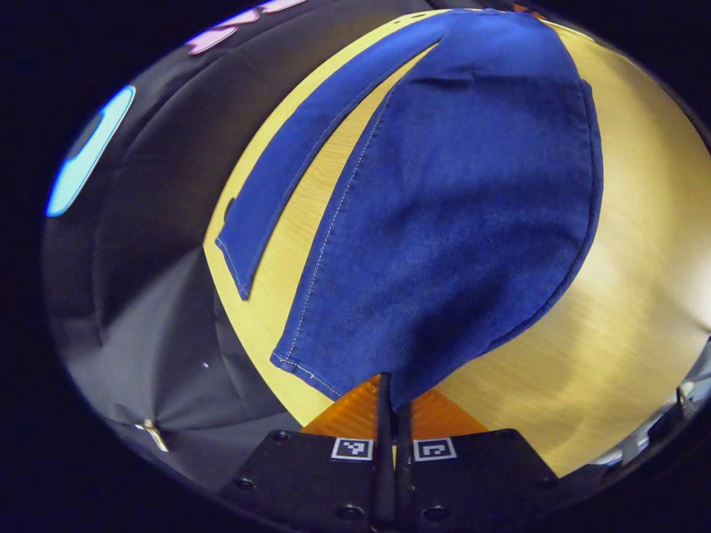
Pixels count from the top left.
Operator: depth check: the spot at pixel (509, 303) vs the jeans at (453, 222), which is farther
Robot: The jeans at (453, 222)
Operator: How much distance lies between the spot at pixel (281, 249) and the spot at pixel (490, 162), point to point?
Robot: ~0.214 m
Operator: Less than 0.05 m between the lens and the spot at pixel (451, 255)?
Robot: No
